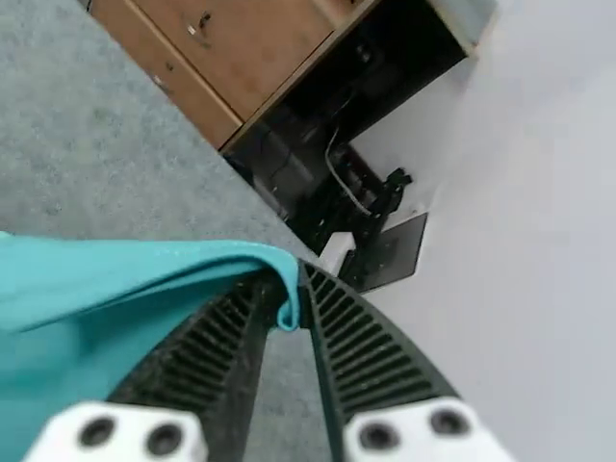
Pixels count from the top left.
Input: Please tell me the depth of the white wall at 540,242 as seen from the camera. (in inches)
Output: 32.4
Input: distance from pixel 448,176 to the white wall at 540,242? (in inches)
Output: 16.2
Input: Determine whether pixel 343,380 is positioned at a distance of less than 6 in from the camera.
Output: yes
